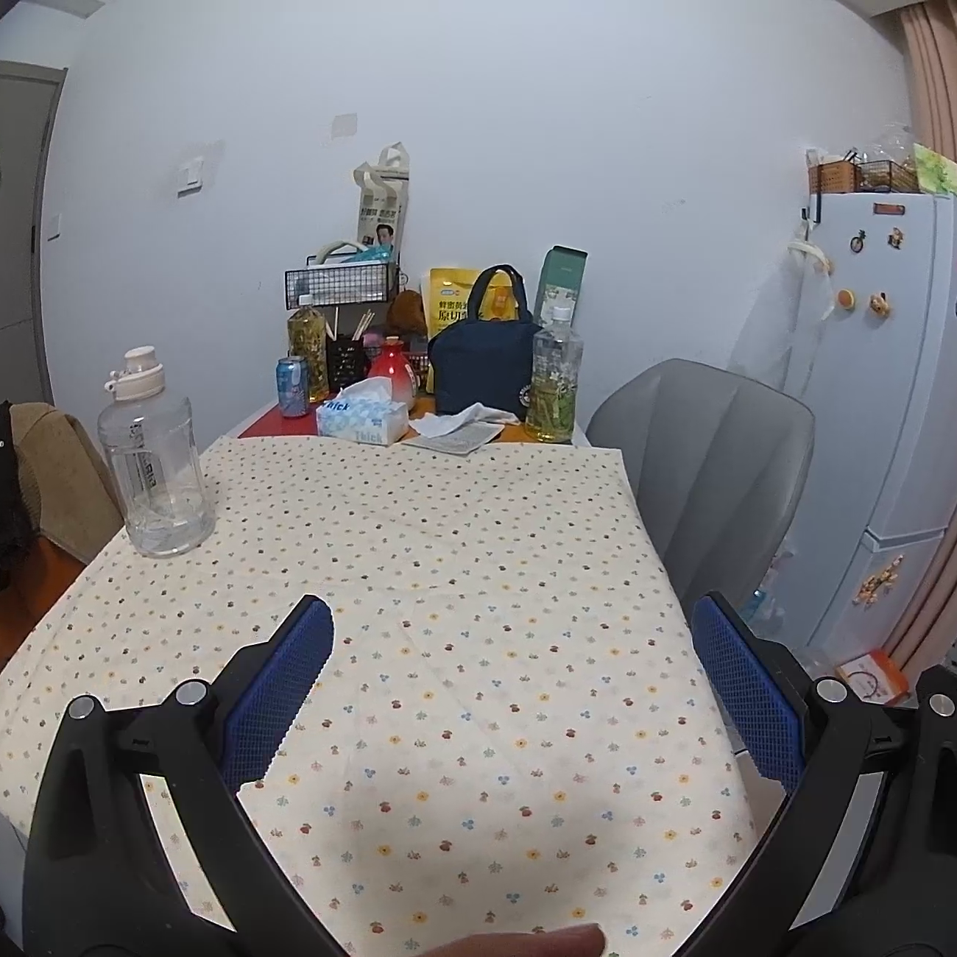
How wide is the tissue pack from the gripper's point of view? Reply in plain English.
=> The real-world width of the tissue pack is close to 76 millimeters.
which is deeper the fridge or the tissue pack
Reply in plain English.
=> In this photo, of the fridge and the tissue pack, the more distant one is the fridge.
